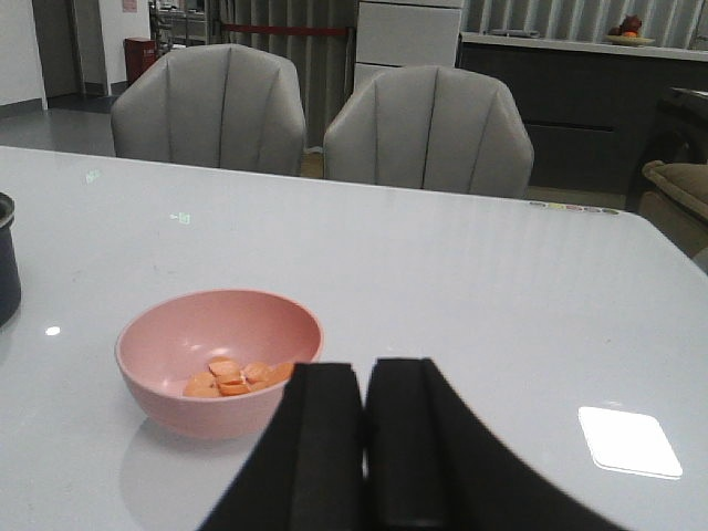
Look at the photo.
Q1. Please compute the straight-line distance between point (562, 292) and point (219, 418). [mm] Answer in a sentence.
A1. The distance is about 420 millimeters.

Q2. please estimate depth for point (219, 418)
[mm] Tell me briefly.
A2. About 320 millimeters from the camera.

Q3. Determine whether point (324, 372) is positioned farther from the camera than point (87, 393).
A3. No.

